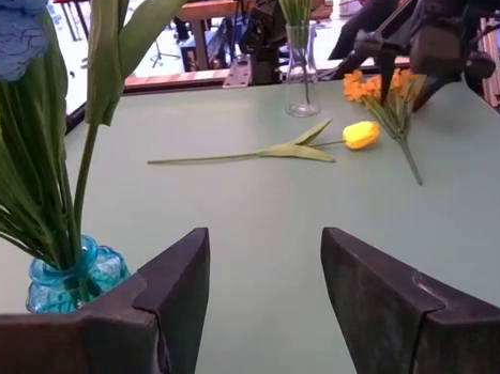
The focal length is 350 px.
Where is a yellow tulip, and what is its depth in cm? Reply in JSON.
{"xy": [360, 134], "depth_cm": 46.2}
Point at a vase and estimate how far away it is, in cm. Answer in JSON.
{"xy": [62, 290], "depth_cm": 18.5}
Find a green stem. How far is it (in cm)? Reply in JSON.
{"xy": [84, 181], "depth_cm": 17.7}
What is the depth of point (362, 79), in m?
0.65
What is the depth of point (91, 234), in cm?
39.7
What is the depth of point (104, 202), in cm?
44.6
